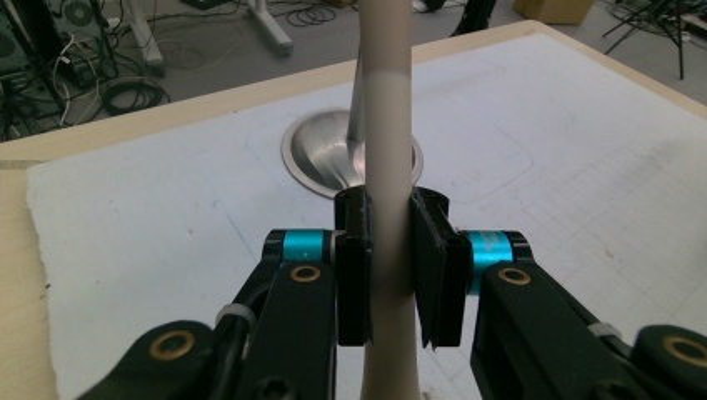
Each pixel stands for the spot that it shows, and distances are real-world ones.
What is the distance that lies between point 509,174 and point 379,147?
1.122 ft

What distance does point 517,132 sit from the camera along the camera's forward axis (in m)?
0.450

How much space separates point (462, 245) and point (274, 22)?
6.630ft

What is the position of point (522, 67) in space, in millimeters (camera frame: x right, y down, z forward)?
(268, -210, 570)

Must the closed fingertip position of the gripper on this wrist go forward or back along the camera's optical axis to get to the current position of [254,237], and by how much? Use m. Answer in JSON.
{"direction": "forward", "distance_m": 0.188}

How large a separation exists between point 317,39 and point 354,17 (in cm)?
39.4

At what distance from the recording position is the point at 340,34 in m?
2.002

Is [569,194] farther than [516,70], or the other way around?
[516,70]

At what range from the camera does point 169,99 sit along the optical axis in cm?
143.3

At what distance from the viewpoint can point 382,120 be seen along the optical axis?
95 millimetres

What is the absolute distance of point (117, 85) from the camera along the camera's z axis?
4.697 ft

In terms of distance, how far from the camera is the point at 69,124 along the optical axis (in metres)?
1.257

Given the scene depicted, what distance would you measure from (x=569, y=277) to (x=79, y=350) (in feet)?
1.229

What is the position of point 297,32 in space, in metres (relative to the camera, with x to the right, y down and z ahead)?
(-0.303, -0.905, 1.946)

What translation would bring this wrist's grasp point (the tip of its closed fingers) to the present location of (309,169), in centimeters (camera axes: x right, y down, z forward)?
(-5.3, -3.8, 24.3)

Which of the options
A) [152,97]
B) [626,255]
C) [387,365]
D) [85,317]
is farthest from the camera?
[152,97]

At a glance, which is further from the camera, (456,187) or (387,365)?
(456,187)

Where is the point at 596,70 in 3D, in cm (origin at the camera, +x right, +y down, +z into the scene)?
(40.2, -21.5, 59.6)

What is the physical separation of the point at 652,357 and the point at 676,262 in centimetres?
39.3

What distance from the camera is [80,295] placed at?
252 millimetres

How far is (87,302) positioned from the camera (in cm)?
25.0

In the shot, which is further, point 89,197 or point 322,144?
point 322,144

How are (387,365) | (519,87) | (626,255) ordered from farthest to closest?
(519,87) > (626,255) > (387,365)

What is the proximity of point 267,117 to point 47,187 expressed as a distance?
21.1 centimetres

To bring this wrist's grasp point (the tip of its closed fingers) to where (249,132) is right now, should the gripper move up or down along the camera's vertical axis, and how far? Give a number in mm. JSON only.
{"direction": "up", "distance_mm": 80}

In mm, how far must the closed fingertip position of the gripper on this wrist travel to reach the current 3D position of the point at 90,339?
234

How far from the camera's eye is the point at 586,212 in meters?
0.371
